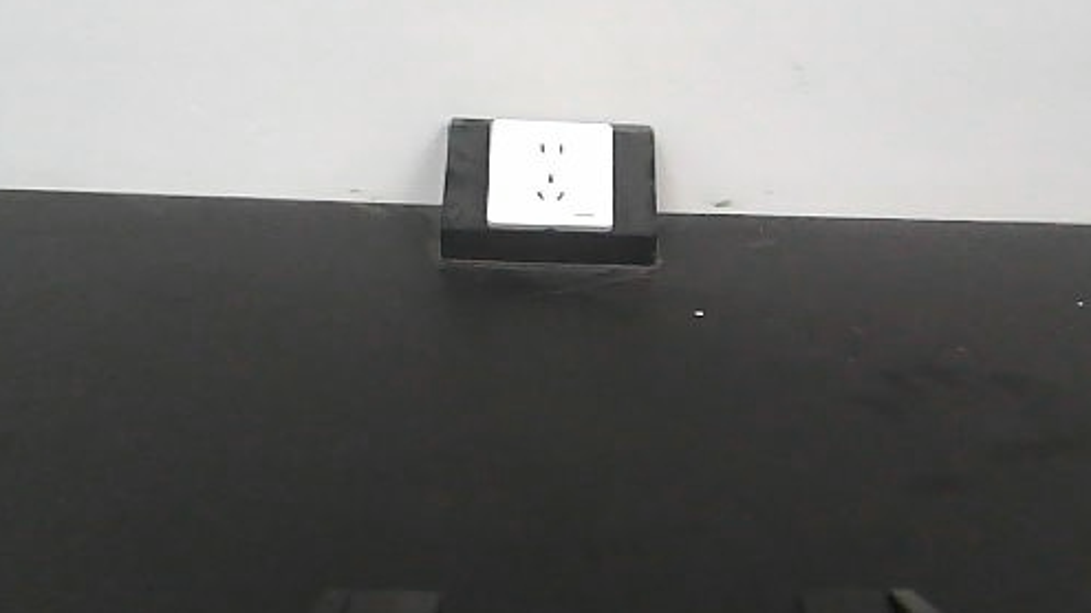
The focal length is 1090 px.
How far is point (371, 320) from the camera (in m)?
0.673
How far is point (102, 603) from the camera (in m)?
0.465
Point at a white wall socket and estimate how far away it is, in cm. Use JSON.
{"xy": [549, 166], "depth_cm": 75.8}
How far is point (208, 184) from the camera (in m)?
0.806
